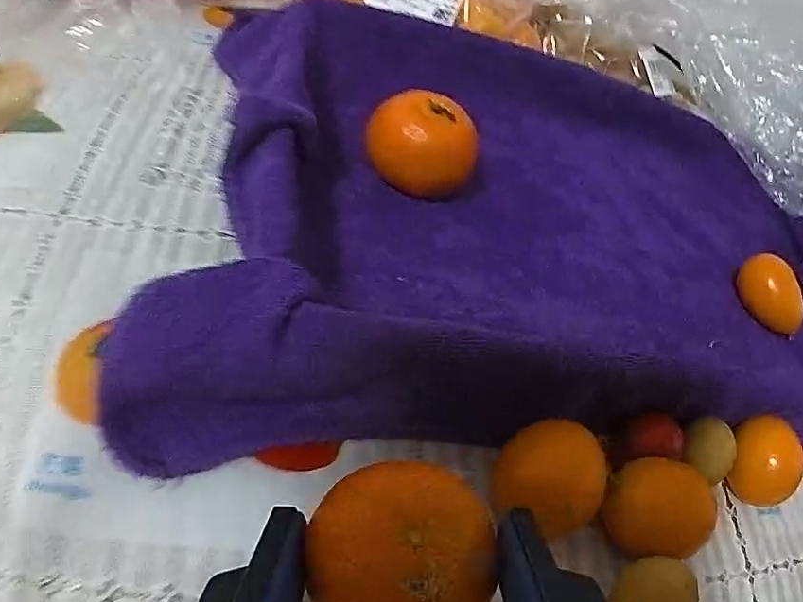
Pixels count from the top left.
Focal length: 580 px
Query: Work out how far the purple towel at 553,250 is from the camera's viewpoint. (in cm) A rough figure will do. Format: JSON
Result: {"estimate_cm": 23}
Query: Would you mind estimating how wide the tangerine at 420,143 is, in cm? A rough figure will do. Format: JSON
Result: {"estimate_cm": 4}
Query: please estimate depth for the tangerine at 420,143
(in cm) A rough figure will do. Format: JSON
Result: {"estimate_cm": 20}
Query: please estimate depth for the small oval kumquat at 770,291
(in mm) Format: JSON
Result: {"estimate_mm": 238}
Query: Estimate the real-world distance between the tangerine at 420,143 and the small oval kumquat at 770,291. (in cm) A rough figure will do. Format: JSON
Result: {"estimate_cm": 18}
